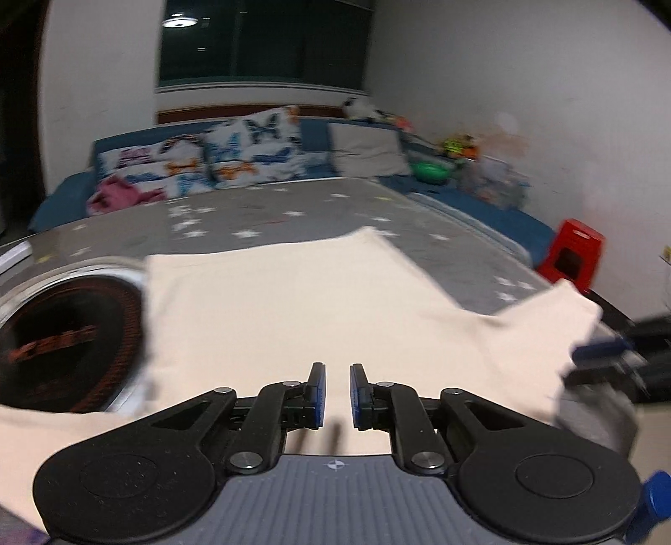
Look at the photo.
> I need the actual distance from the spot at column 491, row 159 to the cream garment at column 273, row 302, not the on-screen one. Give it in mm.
approx. 1976 millimetres
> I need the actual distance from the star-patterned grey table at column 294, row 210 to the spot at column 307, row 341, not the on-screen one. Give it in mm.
approx. 295 millimetres
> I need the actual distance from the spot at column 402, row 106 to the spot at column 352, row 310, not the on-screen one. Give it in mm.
approx. 2785 millimetres
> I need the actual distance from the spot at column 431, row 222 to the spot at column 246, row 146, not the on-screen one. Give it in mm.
approx. 1498 millimetres
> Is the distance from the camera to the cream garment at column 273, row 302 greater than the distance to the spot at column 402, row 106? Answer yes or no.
no
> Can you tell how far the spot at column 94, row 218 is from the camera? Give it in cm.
approx. 41.1 centimetres
